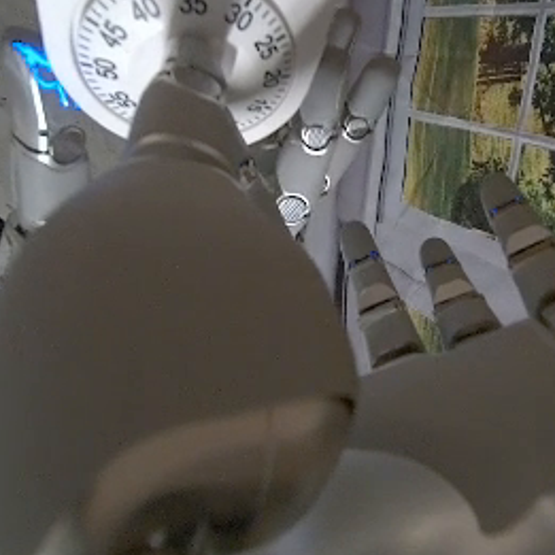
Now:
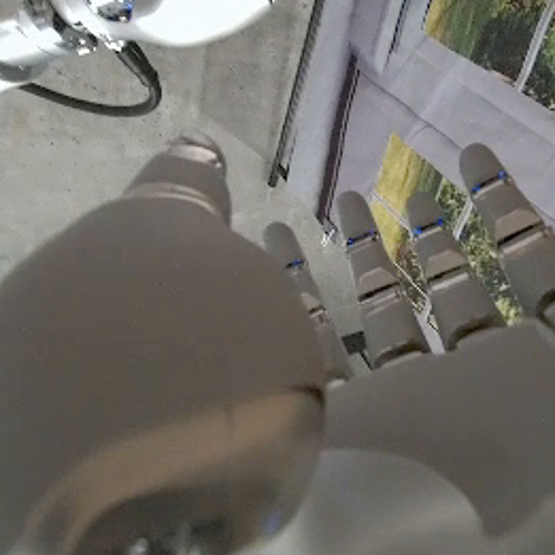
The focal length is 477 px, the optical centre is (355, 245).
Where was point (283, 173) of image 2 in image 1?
hidden
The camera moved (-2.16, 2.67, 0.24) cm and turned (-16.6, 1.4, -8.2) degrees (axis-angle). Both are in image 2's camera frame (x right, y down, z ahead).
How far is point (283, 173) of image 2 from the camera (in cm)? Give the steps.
Match in image 1: hidden, so can't triangulate
Depth by eye ≈ 111.1 cm
